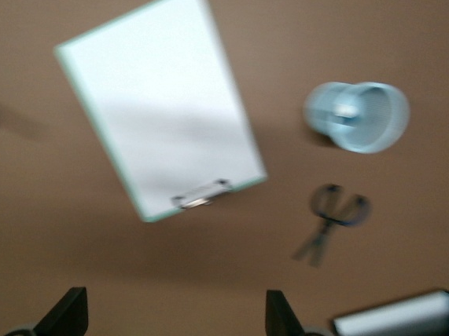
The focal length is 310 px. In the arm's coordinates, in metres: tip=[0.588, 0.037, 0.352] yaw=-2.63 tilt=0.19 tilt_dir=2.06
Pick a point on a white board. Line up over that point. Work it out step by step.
White board: pixel (149, 74)
Where the gripper would land: (190, 157)
Gap right in the image ≈ -0.061 m
Gap up in the image ≈ 0.129 m
Image right, in the arm's axes = (cos(yaw), sin(yaw)) = (cos(-2.63), sin(-2.63)) = (-0.872, -0.490)
Image up, in the arm's axes = (-sin(yaw), cos(yaw)) = (0.490, -0.872)
Move = gap right * image right + gap up * image up = -0.061 * (-0.872, -0.490) + 0.129 * (0.490, -0.872) = (0.116, -0.083) m
Target = tip + move = (0.588, 0.037) + (0.116, -0.083) = (0.704, -0.046) m
Distance to move = sqrt(0.116^2 + (-0.083)^2) = 0.143 m
Already lined up (within 0.02 m)? 0.143 >= 0.02, so no
